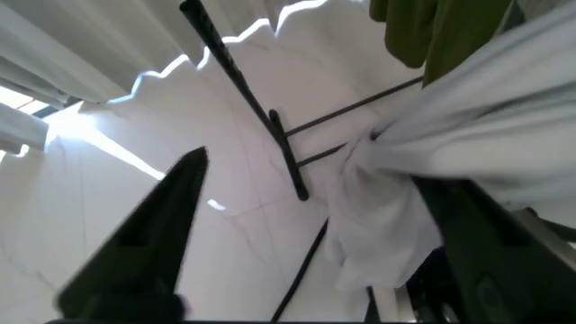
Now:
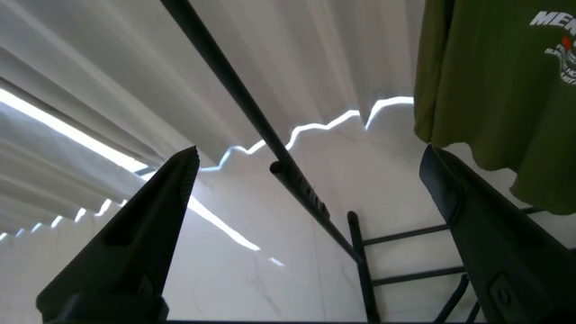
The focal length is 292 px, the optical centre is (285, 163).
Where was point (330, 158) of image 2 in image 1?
[246, 68]
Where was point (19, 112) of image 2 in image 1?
out of view
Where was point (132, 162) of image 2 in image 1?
[27, 102]
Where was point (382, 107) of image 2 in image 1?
[290, 13]
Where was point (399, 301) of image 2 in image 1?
[320, 174]
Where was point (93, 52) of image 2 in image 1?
out of view
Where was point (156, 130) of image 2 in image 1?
[45, 52]
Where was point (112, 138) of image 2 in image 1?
out of view
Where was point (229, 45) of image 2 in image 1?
out of view
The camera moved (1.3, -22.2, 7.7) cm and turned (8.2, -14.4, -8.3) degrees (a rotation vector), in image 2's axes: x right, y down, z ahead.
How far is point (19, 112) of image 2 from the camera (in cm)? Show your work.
In image 1: out of view, so can't triangulate
Estimated depth ~ 116.8 cm
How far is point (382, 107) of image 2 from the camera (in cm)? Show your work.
In image 1: (290, 13)
Lens distortion: small
Without the rotation = (290, 13) rotated by (-8.2, 14.4, 8.3) degrees = (381, 65)
Shift in y = 65 - 107 = -42 px
Pixels from centre = 65 - 163 = -98 px
Depth = (focal length * move down - pixels from centre * move ahead) / shift = (292 * (-22.2) - (-98) * 7.7) / (-42) = (-6482.4 - (-754.6)) / (-42) = -5727.8 / (-42) = 136.4 cm
